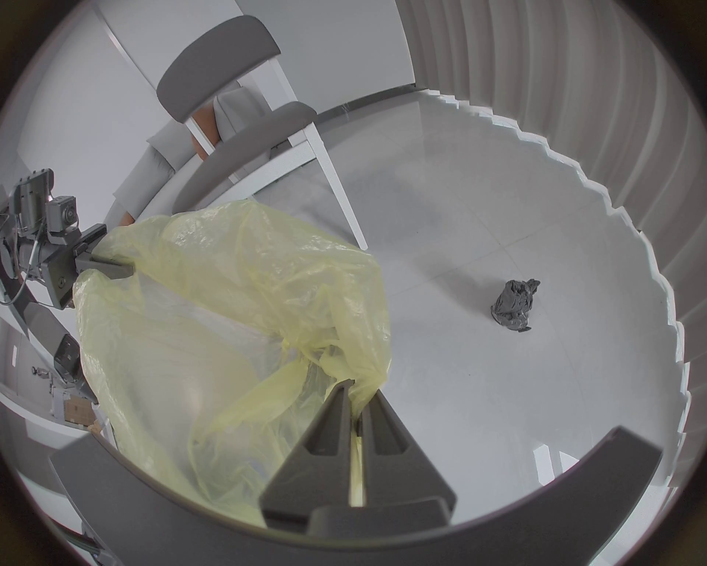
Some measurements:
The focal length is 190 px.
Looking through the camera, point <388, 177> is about 31.3 in away.
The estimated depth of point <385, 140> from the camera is 38.5 in.
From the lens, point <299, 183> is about 39.9 in away.
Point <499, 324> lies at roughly 16.3 in from the camera.
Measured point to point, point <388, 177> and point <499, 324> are 28.8 in apart.
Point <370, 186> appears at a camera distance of 31.6 in.
